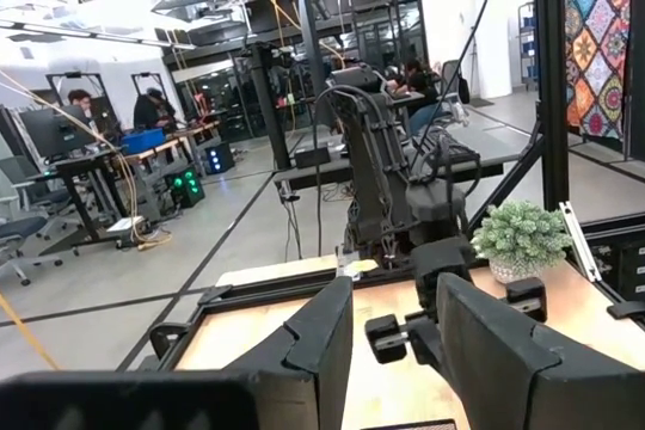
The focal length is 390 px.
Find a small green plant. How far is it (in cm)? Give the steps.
Pixel: (522, 239)
Endpoints: (487, 219), (564, 255)
Apparent size = sqrt((564 - 487)^2 + (255 - 219)^2) = 85 px
True size ≈ 13.6 cm
Depth = focal length * true size / apparent size = 390 * 13.6 / 85 = 62.4 cm
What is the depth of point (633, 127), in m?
3.376
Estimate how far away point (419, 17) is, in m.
4.729
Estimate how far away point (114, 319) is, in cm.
261.1
